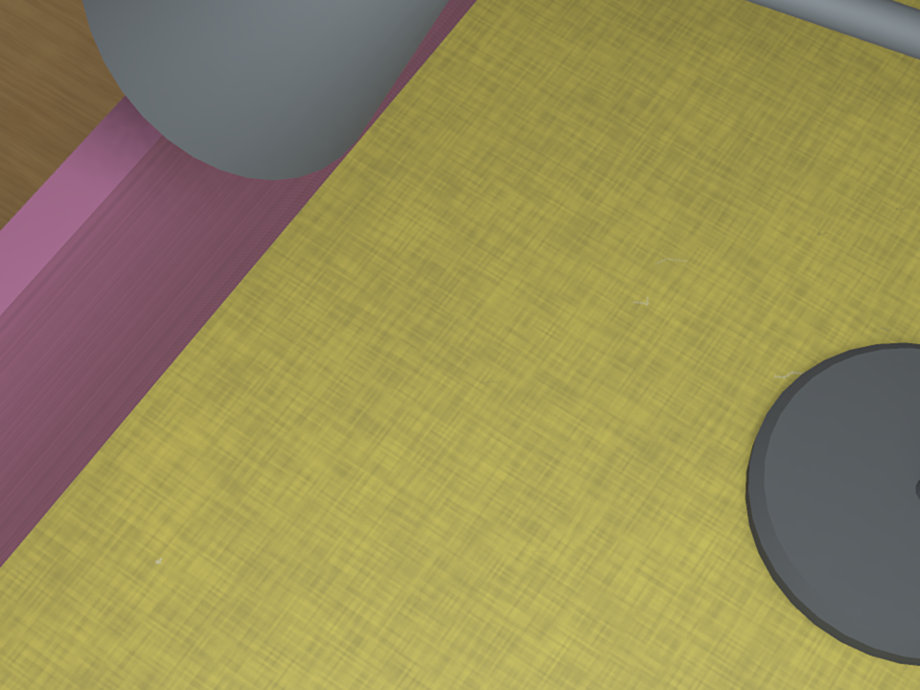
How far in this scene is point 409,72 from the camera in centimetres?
81.7

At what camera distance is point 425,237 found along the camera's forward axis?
78.7 centimetres

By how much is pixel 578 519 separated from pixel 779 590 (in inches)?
3.10

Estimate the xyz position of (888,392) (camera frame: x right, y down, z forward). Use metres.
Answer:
(0.163, 0.018, 0.739)

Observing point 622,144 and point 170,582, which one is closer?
point 170,582

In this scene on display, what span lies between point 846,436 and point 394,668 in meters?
0.19

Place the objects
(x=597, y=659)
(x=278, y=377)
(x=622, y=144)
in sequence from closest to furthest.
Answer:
(x=597, y=659) → (x=278, y=377) → (x=622, y=144)

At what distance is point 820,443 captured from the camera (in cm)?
72.8

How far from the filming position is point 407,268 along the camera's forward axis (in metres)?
0.78

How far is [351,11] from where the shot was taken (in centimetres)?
48.2

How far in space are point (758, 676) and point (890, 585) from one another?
0.190 ft

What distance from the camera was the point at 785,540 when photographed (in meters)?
0.71

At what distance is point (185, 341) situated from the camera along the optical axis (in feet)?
2.49

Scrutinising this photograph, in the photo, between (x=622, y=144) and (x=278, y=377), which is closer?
(x=278, y=377)

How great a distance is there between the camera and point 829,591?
701 millimetres

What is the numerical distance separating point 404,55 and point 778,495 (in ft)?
0.92

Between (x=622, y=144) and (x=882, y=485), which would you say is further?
(x=622, y=144)

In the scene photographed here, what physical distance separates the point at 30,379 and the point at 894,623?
31.5 cm

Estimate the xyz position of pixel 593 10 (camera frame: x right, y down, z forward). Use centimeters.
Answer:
(5.8, -14.5, 84.1)

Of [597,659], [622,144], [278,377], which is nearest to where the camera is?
[597,659]

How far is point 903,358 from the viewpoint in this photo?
29.35 inches

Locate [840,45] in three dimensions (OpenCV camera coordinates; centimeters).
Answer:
(16.3, -12.9, 83.6)

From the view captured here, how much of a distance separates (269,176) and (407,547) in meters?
0.23
